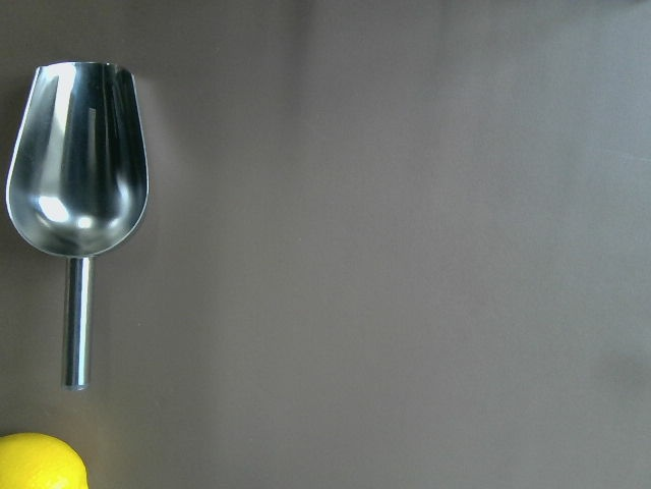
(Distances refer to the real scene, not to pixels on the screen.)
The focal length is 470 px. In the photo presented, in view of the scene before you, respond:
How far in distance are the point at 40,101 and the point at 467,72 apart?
320 mm

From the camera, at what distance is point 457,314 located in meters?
0.397

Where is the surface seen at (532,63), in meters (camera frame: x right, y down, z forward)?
(0.163, -0.142, 0.373)

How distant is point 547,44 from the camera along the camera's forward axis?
1.221ft

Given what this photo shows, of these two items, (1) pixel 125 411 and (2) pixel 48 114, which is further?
(1) pixel 125 411

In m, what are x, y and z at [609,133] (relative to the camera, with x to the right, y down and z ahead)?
(0.232, -0.089, 0.384)

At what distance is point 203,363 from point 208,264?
0.083 m

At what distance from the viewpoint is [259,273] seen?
1.258 ft

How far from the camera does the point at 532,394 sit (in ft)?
1.344

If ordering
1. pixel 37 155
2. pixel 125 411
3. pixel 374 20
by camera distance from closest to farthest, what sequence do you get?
pixel 37 155
pixel 374 20
pixel 125 411

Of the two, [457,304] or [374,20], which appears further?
[457,304]

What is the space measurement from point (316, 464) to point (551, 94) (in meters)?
0.365

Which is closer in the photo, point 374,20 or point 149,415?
point 374,20

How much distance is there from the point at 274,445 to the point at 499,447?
198mm

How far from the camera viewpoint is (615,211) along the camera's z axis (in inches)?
15.46

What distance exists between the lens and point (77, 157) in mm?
339

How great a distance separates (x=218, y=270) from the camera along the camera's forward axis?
1.251 ft

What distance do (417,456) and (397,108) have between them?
297 mm

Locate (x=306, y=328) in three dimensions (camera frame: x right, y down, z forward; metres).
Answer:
(-0.017, 0.071, 0.391)

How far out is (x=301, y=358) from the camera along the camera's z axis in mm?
394

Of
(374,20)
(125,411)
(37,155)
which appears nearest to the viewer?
(37,155)

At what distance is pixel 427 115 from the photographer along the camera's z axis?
0.375 m

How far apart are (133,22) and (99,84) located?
5.6 centimetres
